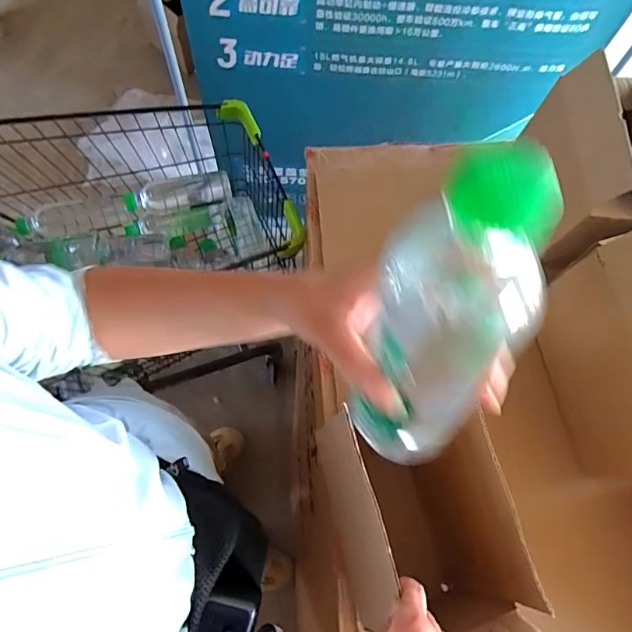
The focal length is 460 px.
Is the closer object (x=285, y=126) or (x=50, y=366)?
(x=50, y=366)

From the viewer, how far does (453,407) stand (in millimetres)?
261

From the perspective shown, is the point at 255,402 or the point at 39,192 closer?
the point at 39,192

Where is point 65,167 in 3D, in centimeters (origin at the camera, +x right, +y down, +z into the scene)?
(-44.2, -26.2, 81.6)

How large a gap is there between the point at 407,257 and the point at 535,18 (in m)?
0.837

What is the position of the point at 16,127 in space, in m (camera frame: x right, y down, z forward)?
(-0.471, -0.297, 0.728)

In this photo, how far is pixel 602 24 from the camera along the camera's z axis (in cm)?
80.7

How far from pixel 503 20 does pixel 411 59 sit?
16.6 cm

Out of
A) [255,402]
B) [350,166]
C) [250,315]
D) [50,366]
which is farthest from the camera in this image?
[255,402]

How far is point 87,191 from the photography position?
0.873 meters

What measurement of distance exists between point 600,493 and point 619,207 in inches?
13.32

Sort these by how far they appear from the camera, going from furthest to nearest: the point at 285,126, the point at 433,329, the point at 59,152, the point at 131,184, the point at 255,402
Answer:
the point at 255,402 → the point at 285,126 → the point at 131,184 → the point at 59,152 → the point at 433,329

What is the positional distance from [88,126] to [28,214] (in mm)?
239

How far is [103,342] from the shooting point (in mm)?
368

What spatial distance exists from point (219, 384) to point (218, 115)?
0.785m

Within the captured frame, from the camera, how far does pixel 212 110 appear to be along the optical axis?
0.794 m

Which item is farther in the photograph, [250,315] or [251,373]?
[251,373]

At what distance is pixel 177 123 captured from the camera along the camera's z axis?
2.626 ft

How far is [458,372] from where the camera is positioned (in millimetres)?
250

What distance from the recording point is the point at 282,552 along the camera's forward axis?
1.144 m

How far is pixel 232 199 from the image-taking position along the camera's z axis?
946mm

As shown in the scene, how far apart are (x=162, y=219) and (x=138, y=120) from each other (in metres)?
0.216

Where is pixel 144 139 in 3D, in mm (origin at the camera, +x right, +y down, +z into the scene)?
(-302, -310, 813)
